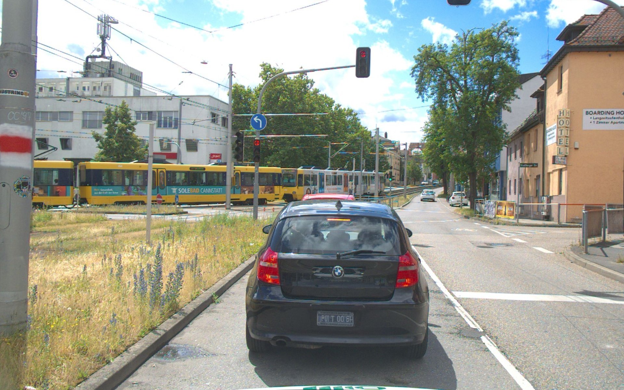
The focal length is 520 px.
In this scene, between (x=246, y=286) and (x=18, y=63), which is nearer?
(x=18, y=63)

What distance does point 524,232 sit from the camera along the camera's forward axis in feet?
69.4

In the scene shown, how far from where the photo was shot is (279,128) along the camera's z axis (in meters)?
73.4

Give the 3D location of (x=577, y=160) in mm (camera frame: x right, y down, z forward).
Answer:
(13186, -1529, 26583)

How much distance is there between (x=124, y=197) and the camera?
39868 mm

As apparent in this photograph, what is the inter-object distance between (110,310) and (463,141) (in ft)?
114

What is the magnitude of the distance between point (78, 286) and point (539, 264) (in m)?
9.44

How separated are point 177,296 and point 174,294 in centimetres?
5

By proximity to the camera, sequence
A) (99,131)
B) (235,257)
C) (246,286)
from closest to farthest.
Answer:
(246,286), (235,257), (99,131)

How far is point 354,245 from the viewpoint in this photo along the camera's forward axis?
4926 millimetres

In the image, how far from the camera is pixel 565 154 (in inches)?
1056

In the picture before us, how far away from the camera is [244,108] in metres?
76.1

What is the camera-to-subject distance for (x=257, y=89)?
79.4 metres

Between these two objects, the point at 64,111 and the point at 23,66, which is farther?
the point at 64,111

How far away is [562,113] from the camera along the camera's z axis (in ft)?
86.5

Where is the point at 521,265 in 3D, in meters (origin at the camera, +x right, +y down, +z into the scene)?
(4.50, 1.54, 11.56)

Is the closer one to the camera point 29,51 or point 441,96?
point 29,51

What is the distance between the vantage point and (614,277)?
9.86m

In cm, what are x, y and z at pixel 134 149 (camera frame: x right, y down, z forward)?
(-2137, -471, 6147)

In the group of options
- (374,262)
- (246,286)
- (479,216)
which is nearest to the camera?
(374,262)

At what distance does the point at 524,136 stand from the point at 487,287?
32082 mm

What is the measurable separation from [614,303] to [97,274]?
7779 millimetres

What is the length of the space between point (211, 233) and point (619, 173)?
21.8 meters
